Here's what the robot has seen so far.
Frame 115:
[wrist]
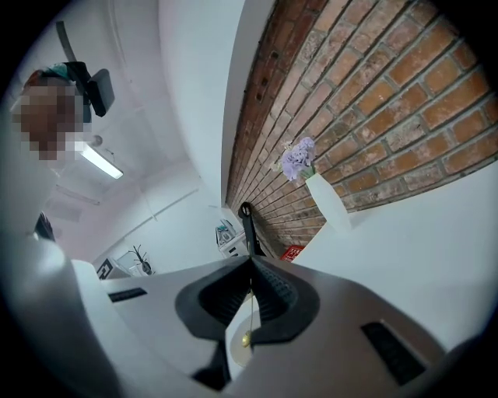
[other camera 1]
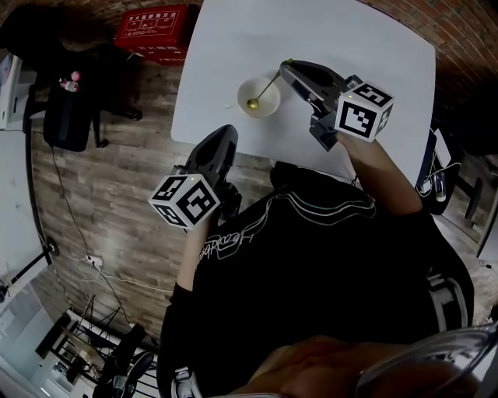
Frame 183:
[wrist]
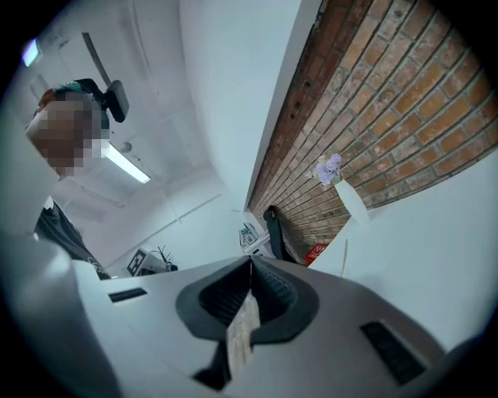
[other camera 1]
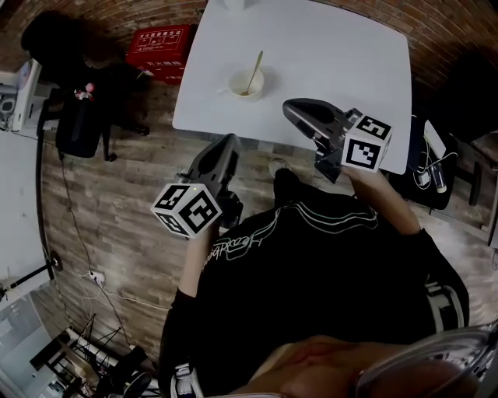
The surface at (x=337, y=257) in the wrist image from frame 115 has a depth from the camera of 0.26 m.
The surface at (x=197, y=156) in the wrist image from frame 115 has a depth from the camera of 1.65 m.
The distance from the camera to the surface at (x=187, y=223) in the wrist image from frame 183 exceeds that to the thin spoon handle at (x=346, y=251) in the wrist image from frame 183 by 2.28 m.
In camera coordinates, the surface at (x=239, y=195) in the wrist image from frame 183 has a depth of 2.19 m.
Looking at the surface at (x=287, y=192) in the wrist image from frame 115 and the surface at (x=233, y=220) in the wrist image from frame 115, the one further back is the surface at (x=233, y=220) in the wrist image from frame 115.
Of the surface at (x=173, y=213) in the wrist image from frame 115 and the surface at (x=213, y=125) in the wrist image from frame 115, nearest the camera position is the surface at (x=213, y=125) in the wrist image from frame 115.
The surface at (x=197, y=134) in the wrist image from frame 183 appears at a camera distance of 2.18 m.
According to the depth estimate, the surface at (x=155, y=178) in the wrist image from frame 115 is 2.53 m from the camera.
